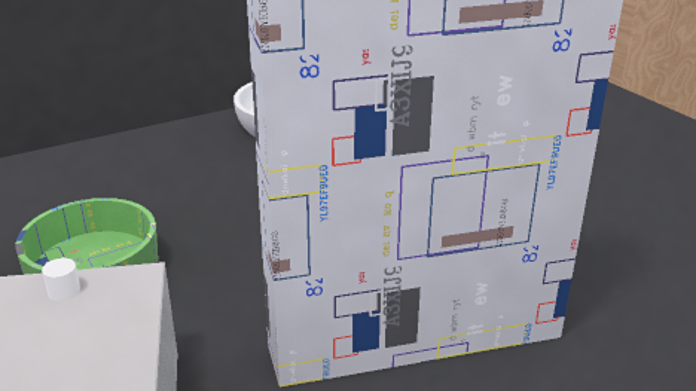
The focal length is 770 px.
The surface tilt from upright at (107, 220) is 3°.
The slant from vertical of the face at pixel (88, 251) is 90°.
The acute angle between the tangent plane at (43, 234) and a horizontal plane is 87°.
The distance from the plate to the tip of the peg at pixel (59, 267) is 0.010 m.
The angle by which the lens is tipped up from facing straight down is 60°.
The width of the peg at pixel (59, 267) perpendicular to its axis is 0.010 m.
